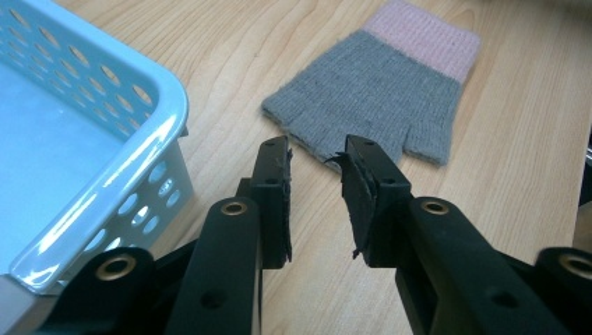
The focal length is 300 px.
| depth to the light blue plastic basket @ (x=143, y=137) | 3.3 inches |
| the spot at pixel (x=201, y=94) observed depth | 7.6 inches |
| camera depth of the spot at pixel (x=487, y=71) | 9.3 inches |
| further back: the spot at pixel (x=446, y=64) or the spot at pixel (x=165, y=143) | the spot at pixel (x=446, y=64) |
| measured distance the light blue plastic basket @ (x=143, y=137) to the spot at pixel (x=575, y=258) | 4.2 inches |
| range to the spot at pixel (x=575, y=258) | 2.4 inches |
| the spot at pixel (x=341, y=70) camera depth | 8.2 inches |
